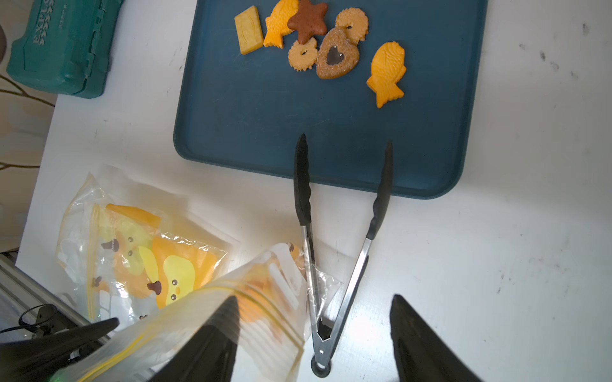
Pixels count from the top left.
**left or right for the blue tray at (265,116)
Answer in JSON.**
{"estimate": "left"}

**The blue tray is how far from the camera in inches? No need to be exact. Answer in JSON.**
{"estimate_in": 11}

